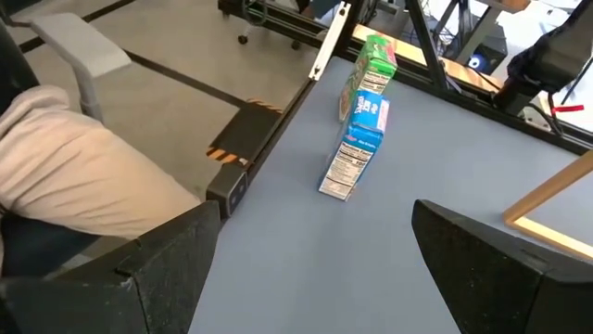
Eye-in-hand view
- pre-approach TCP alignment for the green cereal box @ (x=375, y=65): right 10.2 cm; up 4.2 cm
